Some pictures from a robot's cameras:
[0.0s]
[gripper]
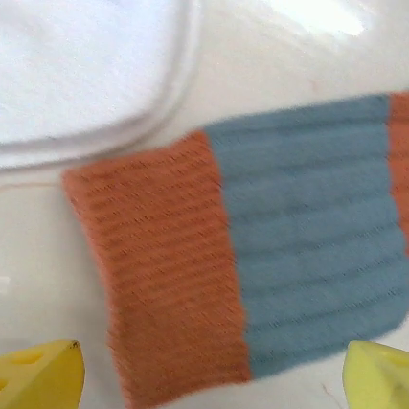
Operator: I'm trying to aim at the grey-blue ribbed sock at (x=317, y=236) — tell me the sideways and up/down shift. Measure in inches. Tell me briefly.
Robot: I'd say 1.3 inches to the right and 0.6 inches up.
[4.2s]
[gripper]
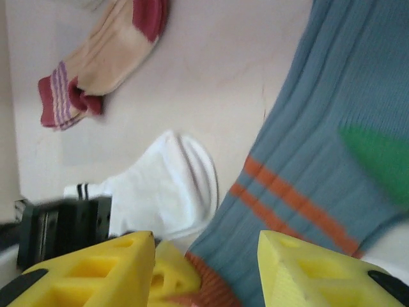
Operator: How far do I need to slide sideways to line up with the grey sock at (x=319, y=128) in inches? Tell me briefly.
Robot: 2.5 inches to the right, roughly.
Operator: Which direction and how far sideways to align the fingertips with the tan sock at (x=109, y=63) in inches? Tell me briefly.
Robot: From here, 4.2 inches to the left.
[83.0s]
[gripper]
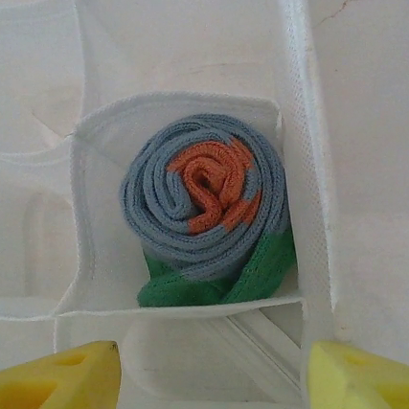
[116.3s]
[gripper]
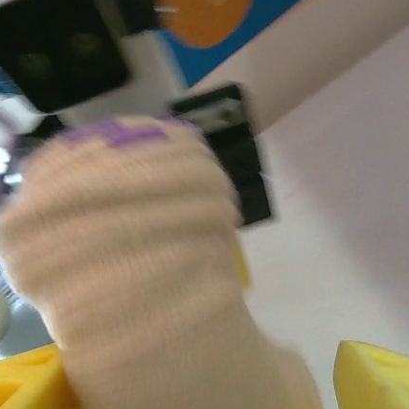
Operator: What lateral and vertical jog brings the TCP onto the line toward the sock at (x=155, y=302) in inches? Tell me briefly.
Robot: Roughly 0.5 inches to the left and 1.0 inches up.
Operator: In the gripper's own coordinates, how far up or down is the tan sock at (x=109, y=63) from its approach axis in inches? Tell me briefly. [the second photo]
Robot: Looks like 1.5 inches up.
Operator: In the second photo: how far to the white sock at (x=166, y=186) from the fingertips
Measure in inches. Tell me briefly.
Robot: My estimate: 5.7 inches.
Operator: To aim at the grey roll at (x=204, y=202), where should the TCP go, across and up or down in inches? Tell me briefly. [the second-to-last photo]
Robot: Just 0.1 inches to the left and 0.9 inches up.
